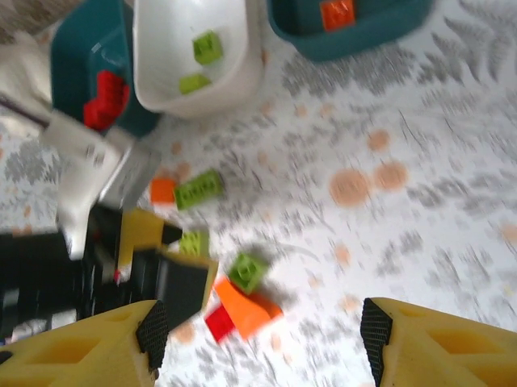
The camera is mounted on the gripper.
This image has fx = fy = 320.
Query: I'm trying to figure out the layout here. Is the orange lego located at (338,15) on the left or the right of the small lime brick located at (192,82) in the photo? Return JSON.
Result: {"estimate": "right"}
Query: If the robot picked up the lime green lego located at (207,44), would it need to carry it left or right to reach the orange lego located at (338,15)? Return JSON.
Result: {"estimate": "right"}
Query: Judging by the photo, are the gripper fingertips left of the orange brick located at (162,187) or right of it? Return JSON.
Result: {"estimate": "right"}
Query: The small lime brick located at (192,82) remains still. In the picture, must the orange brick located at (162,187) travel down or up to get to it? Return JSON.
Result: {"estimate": "up"}
